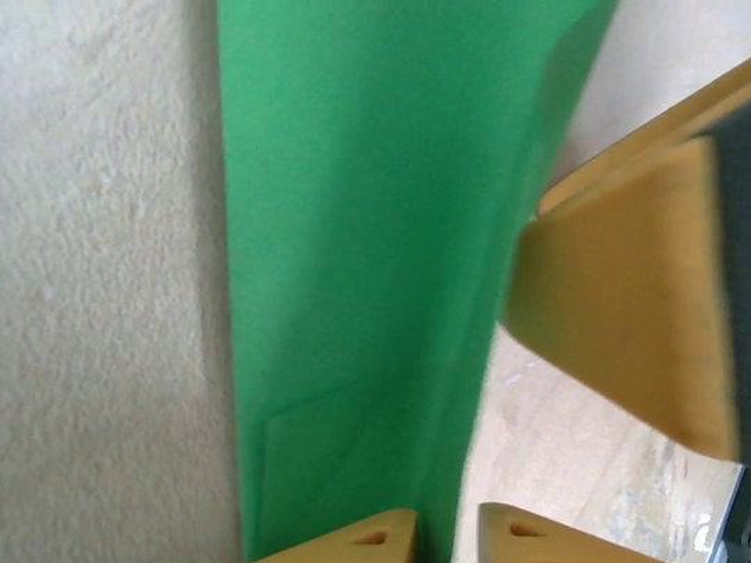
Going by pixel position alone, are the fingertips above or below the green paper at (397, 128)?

The fingertips appear below the green paper at (397, 128) in the image.

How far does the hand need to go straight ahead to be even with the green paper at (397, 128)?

Close to 3.3 centimeters.

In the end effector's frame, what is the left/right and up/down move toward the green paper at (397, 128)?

Shift 0.9 centimeters left and 6.2 centimeters up.

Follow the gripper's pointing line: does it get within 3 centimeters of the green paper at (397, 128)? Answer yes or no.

no

